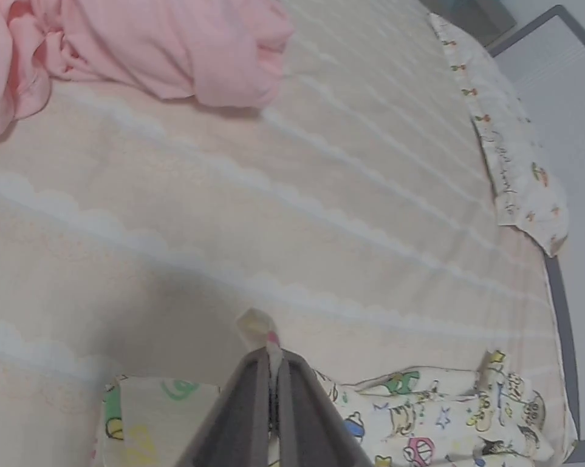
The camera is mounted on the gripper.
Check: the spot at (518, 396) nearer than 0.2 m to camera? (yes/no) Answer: No.
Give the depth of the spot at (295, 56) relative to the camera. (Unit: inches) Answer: 13.0 in.
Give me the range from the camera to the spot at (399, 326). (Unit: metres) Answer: 0.295 m.
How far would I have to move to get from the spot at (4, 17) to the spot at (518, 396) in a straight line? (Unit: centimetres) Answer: 67.4 cm.
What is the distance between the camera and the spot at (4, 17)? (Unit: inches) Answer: 4.5 in.
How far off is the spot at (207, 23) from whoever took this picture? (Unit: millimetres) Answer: 169 mm.
